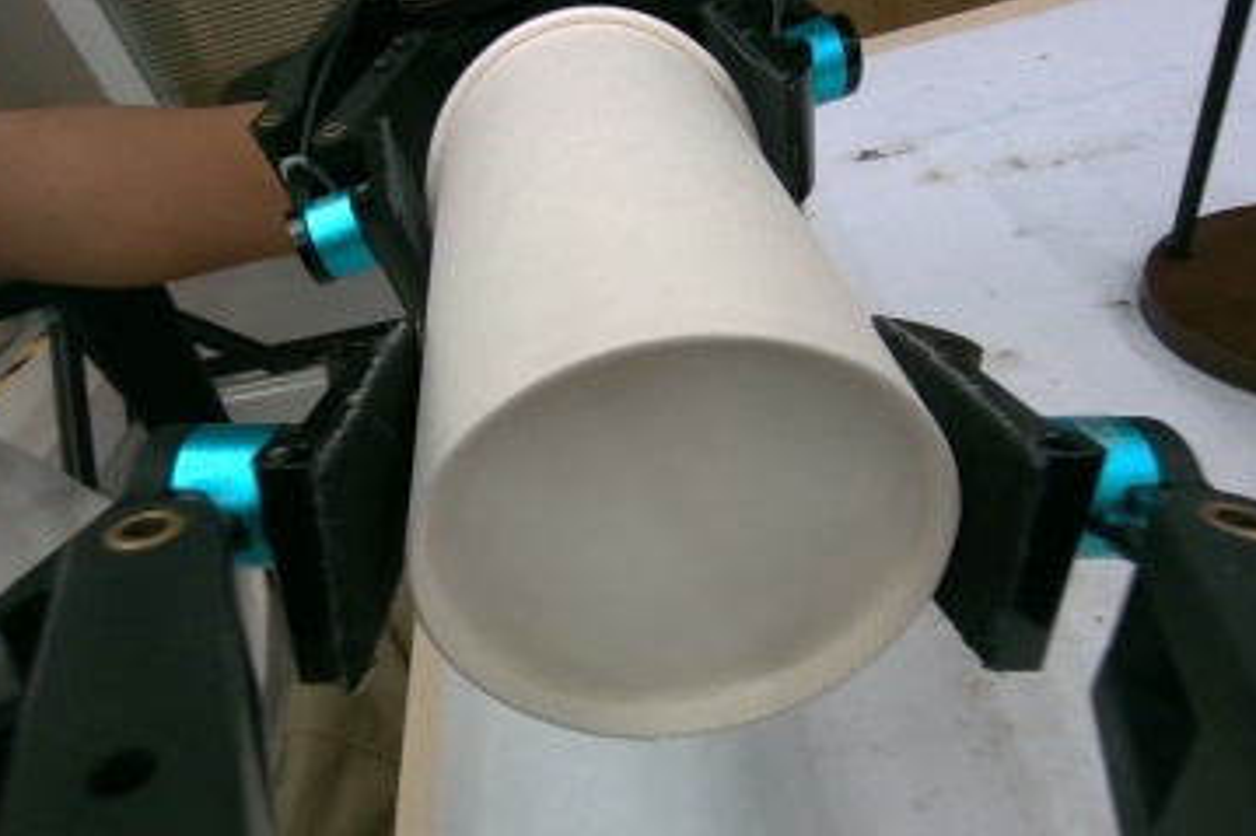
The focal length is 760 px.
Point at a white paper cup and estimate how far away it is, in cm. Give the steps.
Position in the image: (683, 515)
Edges: (413, 514), (830, 265)
Apparent size = √((830 - 413)² + (514 - 265)²) = 486 px
Real size ≈ 5.2 cm
Distance from the camera = focal length × real size / apparent size = 760 × 5.2 / 486 = 8.1 cm
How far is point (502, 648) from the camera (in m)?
0.09
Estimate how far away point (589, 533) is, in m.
0.08
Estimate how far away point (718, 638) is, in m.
0.09
